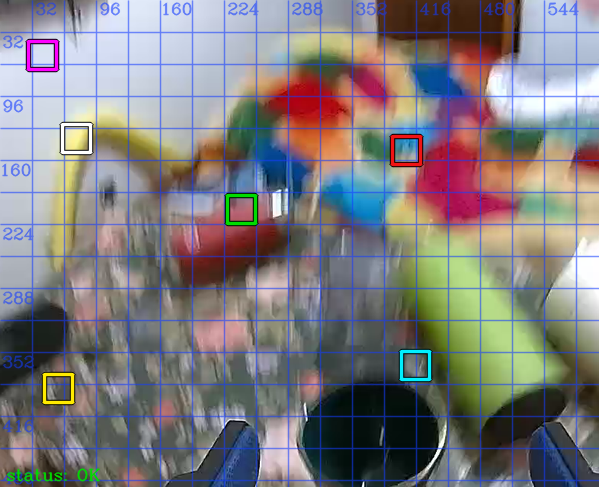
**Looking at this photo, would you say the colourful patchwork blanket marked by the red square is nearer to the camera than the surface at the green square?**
no

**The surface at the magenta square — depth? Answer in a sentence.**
The z-distance from the camera to the surface at the magenta square is 114.7 cm.

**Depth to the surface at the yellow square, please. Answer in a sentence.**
The surface at the yellow square appears at a camera distance of 46.0 cm.

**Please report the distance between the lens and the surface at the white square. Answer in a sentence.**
Seen from the camera, the surface at the white square lies at a depth of 128.4 cm.

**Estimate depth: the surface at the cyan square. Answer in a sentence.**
The surface at the cyan square lies at roughly 34.1 cm from the camera.

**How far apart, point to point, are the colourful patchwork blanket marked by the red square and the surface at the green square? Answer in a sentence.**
The segment joining the colourful patchwork blanket marked by the red square and the surface at the green square has a length of 48.0 cm.

